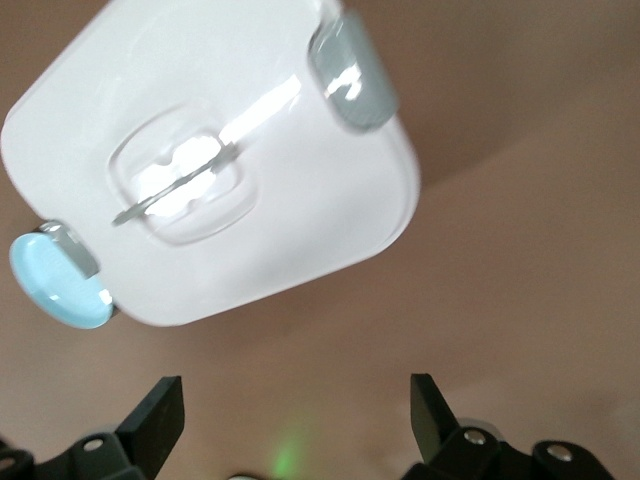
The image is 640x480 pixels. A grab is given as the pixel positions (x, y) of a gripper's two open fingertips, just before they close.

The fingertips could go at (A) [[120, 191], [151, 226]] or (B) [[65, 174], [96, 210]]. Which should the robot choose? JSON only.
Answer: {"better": "A", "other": "misses"}

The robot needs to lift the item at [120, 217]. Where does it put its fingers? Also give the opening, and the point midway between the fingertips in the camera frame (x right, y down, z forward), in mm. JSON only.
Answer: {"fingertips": [[123, 194], [148, 225]], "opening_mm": 31, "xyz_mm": [-156, -27, 322]}

